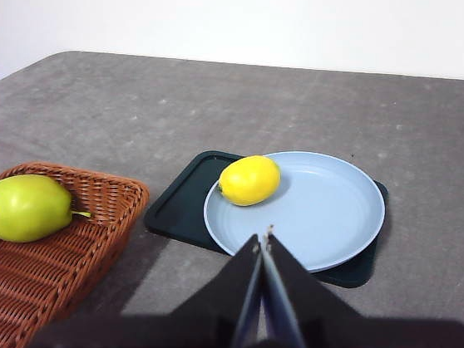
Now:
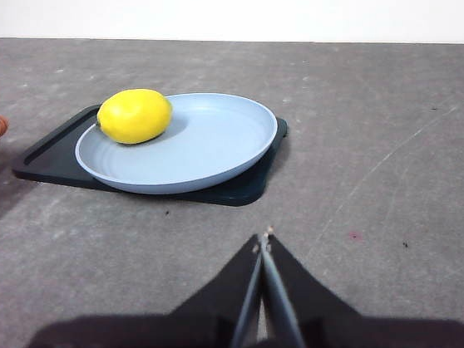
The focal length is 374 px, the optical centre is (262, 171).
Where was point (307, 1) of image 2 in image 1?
[401, 35]
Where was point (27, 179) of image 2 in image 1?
[158, 235]
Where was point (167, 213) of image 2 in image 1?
hidden
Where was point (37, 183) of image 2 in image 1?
[168, 240]
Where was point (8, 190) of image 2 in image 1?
[145, 245]
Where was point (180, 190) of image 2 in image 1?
hidden
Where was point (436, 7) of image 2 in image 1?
out of view
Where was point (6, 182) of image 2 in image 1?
[141, 236]
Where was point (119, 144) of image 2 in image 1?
[234, 205]
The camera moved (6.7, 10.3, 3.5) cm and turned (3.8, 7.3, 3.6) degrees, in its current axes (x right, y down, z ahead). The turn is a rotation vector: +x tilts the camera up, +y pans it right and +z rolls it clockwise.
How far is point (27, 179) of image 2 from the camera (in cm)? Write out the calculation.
In image 1: (158, 235)
Lens distortion: small
Without the rotation = (158, 235) rotated by (-3.8, -7.3, -3.6) degrees = (108, 273)
Parallax in y = 273 - 179 = 94 px
Pixels from centre = 273 - 171 = 102 px
Depth = (focal length * move down - pixels from centre * move ahead) / parallax = (374 * 10.3 - 102 * 3.5) / 94 = (3852.2 - 357) / 94 = 3495.2 / 94 = 37.2 cm
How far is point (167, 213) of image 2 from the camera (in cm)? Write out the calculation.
In image 1: hidden, so can't triangulate
Estimated depth ≈ 32.8 cm
